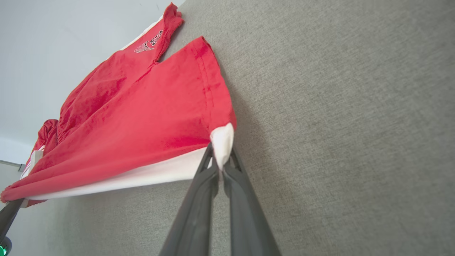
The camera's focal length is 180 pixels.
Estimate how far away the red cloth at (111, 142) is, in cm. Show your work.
Actual size ≈ 22.2 cm
Opposite edges: (54, 191), (214, 55)
Size in the image = √((214 − 54)² + (191 − 55)²) = 210 px
Depth = focal length × actual size / size in the image = 180 × 22.2 / 210 = 19.0 cm
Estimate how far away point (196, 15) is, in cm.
23.2
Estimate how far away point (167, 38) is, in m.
0.237
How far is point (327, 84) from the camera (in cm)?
11.5
